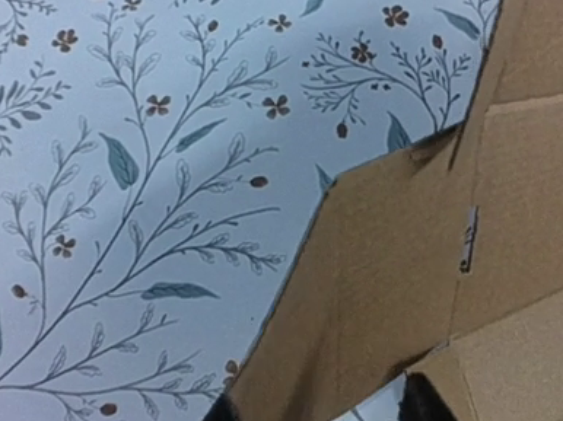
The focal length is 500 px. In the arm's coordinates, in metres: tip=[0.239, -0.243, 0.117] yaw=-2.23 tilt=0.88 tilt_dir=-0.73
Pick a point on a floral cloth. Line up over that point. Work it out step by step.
Floral cloth: pixel (155, 13)
Where the gripper would land: (305, 380)
Error right in the picture ≈ -0.093 m
Error up in the picture ≈ 0.195 m
Picture right, in the arm's axes = (cos(yaw), sin(yaw)) = (cos(-2.23), sin(-2.23)) = (-0.612, -0.790)
Picture up, in the arm's axes = (-sin(yaw), cos(yaw)) = (0.790, -0.612)
Move = error right * picture right + error up * picture up = -0.093 * (-0.612, -0.790) + 0.195 * (0.790, -0.612) = (0.211, -0.046) m
New position = tip + move = (0.239, -0.243) + (0.211, -0.046) = (0.450, -0.289) m
Distance to move = sqrt(0.211^2 + (-0.046)^2) = 0.216 m
Already lined up (within 0.02 m)? 0.216 >= 0.02, so no
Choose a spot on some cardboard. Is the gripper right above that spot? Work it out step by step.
Cardboard: pixel (499, 258)
Where the gripper would land: (305, 380)
Error right in the picture ≈ 0.071 m
Error up in the picture ≈ 0.045 m
Picture right, in the arm's axes = (cos(yaw), sin(yaw)) = (cos(-2.23), sin(-2.23)) = (-0.612, -0.790)
Picture up, in the arm's axes = (-sin(yaw), cos(yaw)) = (0.790, -0.612)
Move = error right * picture right + error up * picture up = 0.071 * (-0.612, -0.790) + 0.045 * (0.790, -0.612) = (-0.008, -0.084) m
New position = tip + move = (0.239, -0.243) + (-0.008, -0.084) = (0.231, -0.327) m
Distance to move = sqrt((-0.008)^2 + (-0.084)^2) = 0.084 m
Lined up (within 0.02 m)? 0.084 >= 0.02, so no
